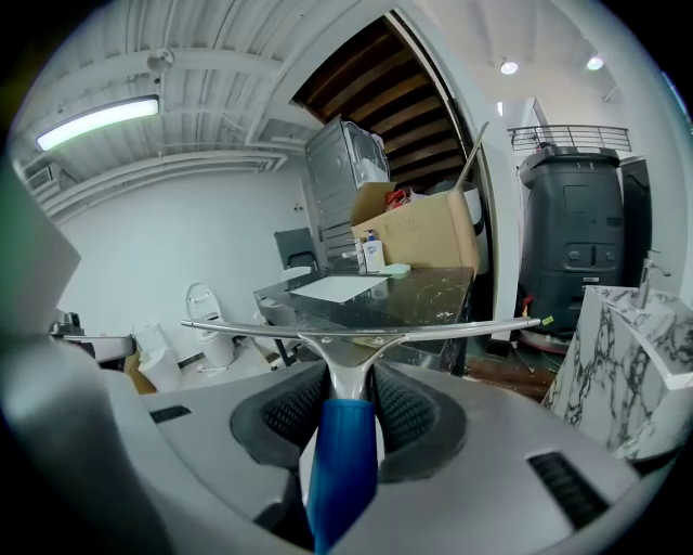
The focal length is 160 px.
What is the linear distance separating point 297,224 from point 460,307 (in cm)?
314.4

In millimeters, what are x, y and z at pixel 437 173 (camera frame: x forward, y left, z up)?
(2037, -1344, 1575)

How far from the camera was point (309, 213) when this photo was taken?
3187 mm

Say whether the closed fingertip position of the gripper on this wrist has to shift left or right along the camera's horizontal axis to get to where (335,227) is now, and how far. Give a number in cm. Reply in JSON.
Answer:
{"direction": "left", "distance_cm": 10.7}

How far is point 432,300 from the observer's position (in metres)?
0.374

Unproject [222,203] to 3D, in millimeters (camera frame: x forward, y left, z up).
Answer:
(2052, 1955, 1178)

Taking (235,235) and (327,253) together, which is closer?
(327,253)

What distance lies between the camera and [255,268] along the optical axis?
245.4cm

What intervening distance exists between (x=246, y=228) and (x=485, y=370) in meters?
3.189

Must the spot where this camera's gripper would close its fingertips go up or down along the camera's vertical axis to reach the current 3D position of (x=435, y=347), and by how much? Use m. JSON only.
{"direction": "down", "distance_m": 0.049}

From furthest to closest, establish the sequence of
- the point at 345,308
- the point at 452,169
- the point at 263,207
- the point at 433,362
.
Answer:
the point at 263,207 → the point at 452,169 → the point at 345,308 → the point at 433,362

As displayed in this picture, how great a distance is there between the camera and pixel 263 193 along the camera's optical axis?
250.4cm

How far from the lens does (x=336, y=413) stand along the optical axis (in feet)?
0.257

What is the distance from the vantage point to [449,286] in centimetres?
43.1

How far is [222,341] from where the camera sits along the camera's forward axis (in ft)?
5.460

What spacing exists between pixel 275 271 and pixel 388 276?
97.37 inches

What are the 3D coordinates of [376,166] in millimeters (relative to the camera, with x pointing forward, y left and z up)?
(1231, -238, 961)

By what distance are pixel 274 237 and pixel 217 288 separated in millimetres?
1251

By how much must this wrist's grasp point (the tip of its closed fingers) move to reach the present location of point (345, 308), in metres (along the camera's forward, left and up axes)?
(0.330, -0.001, -0.026)

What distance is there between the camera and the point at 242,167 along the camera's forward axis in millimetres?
2111

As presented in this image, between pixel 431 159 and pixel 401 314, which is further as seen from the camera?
pixel 431 159

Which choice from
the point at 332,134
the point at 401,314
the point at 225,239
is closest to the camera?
the point at 401,314

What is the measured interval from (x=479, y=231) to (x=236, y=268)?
10.146 feet

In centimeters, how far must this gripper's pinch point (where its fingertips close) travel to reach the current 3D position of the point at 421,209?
64.7

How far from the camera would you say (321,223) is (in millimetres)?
1488

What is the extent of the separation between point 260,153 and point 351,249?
230.8 centimetres

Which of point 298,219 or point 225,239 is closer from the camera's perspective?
point 225,239
